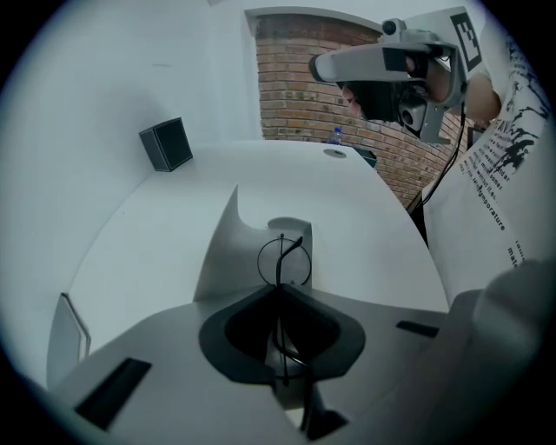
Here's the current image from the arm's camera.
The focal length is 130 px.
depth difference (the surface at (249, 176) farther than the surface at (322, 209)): 6.3 cm
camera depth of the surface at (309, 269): 13.1 cm
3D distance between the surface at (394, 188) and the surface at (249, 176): 148.9 cm
